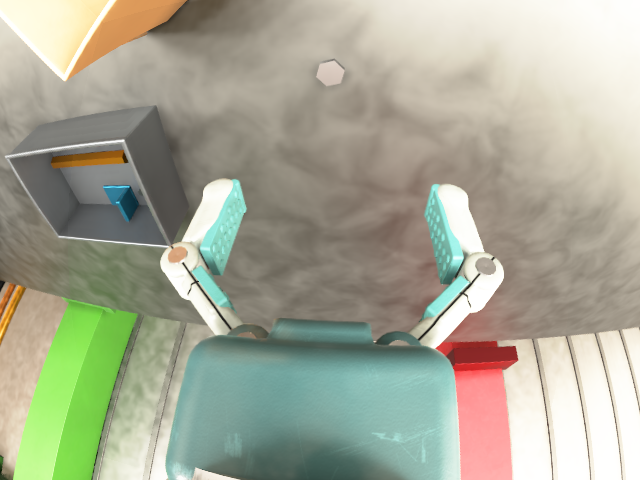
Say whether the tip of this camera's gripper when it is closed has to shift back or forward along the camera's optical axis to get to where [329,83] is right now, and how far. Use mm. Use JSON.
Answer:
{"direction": "forward", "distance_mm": 105}

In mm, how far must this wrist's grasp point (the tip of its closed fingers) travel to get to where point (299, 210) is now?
222

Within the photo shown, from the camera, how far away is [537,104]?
21.4 cm

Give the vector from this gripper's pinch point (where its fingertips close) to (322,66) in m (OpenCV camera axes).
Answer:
(-0.004, -0.111, 0.094)

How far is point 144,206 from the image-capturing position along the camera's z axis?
34.2 centimetres

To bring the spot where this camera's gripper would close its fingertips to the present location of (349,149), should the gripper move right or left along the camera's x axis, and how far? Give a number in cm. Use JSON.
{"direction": "right", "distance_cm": 2.1}

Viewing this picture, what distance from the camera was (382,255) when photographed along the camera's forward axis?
0.387 m

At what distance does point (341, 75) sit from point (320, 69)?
0.64 inches

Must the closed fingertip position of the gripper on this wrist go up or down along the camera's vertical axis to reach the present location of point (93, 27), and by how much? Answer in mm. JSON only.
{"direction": "up", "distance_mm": 74}

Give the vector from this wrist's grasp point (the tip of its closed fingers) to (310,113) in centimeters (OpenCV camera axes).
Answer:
(-1.3, -8.7, 13.2)

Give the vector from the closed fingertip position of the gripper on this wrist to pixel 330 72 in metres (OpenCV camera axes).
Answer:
(0.002, -0.107, 0.098)

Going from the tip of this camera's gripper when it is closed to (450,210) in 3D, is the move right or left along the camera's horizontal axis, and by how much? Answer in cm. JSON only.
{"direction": "right", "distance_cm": 3.8}

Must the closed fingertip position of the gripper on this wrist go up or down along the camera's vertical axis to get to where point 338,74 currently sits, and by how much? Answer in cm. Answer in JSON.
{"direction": "up", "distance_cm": 10.6}

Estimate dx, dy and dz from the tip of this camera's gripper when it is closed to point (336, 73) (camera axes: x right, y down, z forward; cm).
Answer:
(0.7, -10.7, 9.8)

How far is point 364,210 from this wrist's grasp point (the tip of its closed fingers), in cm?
21.7

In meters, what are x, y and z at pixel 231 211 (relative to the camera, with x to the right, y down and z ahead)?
(-0.031, -0.010, 0.109)

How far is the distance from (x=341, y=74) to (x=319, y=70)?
1.7 cm

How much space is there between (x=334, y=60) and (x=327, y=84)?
20mm

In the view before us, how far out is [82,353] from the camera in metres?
0.976

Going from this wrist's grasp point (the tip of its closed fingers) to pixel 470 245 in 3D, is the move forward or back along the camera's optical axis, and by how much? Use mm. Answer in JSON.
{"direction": "back", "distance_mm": 29}
